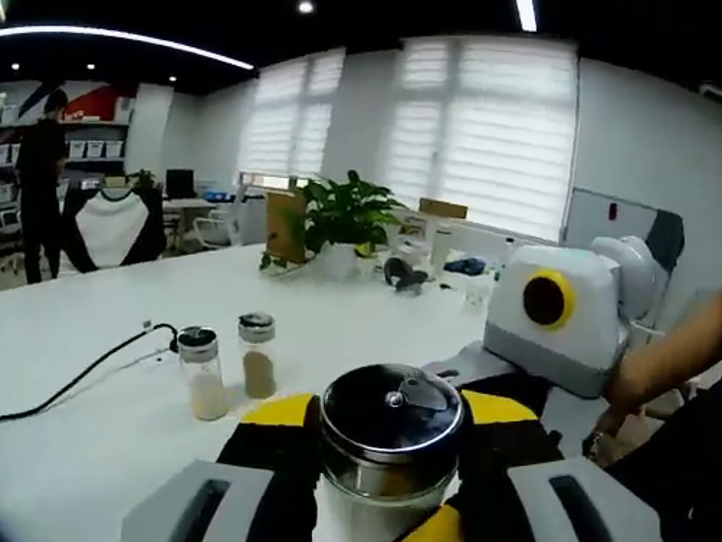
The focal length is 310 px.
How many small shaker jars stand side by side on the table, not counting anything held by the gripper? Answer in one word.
Two

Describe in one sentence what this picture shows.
A black and yellow gripper holds a glass jar with a shiny lid over a white table, with two small shaker jars, a leafy plant, a white device and people in the room around it.

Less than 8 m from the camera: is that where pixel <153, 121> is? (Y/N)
Y

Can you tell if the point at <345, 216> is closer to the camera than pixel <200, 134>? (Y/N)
Y

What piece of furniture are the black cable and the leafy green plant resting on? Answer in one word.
Table

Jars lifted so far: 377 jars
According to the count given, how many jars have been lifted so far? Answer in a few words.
377 jars

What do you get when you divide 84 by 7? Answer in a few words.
It is 12

